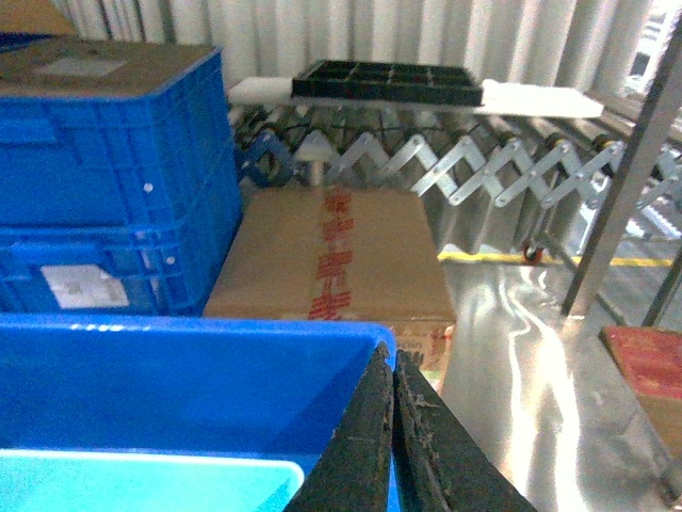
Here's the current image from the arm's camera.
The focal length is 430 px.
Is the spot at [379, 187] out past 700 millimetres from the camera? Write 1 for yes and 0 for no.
1
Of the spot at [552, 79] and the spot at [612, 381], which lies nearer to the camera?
spot at [612, 381]
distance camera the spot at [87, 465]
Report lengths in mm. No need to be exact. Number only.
322
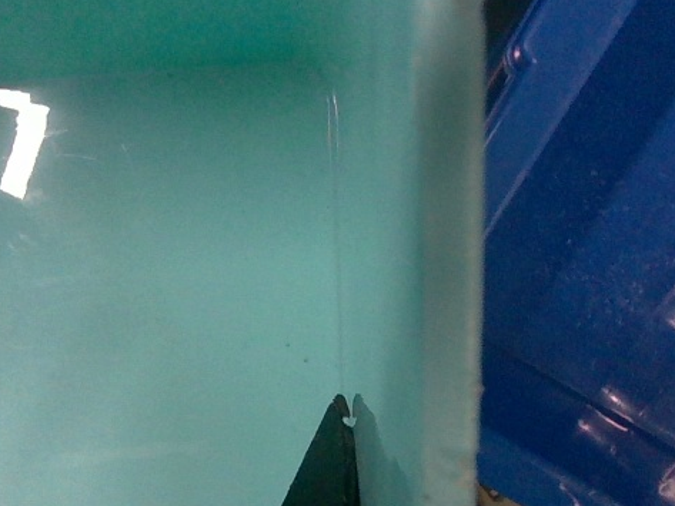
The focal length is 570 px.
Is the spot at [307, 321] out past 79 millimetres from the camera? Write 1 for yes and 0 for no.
1
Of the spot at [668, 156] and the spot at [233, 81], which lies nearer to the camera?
spot at [233, 81]
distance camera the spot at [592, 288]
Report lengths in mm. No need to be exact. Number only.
333
